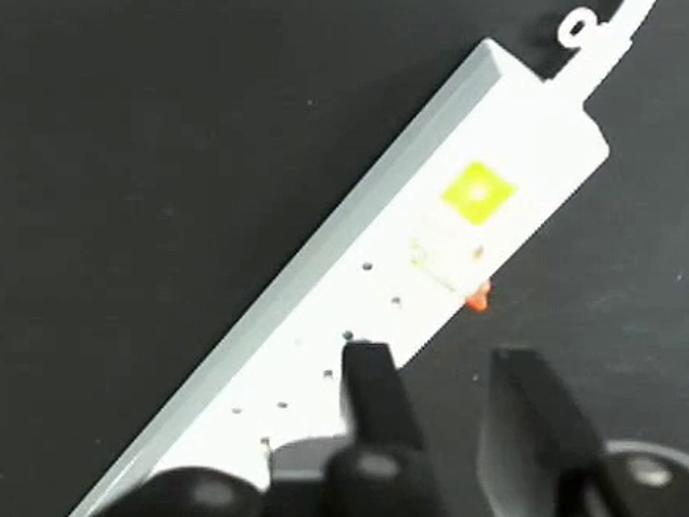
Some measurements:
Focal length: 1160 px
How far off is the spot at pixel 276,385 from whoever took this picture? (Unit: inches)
Depth: 17.9 in.
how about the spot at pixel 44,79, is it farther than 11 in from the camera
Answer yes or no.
Yes
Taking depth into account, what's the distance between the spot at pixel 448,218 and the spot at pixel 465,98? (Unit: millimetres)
Looks like 43 mm.
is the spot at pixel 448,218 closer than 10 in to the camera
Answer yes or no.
No
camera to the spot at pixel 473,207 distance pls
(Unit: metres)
I'd say 0.416 m.
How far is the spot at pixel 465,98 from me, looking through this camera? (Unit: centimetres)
About 40.7 cm from the camera.
